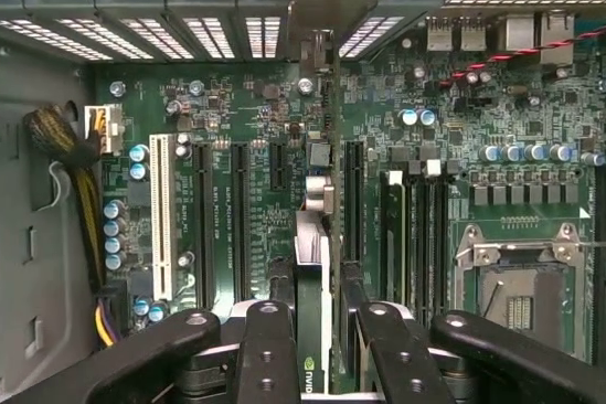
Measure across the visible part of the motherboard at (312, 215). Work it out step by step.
True size ~ 27.3 cm
Endpoints: (106, 241), (596, 181)
Size in pixels = sqrt((596 - 106)**2 + (241 - 181)**2) = 494 px
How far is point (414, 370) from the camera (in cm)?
7.9
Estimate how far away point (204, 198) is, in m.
0.23
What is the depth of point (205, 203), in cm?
23.3
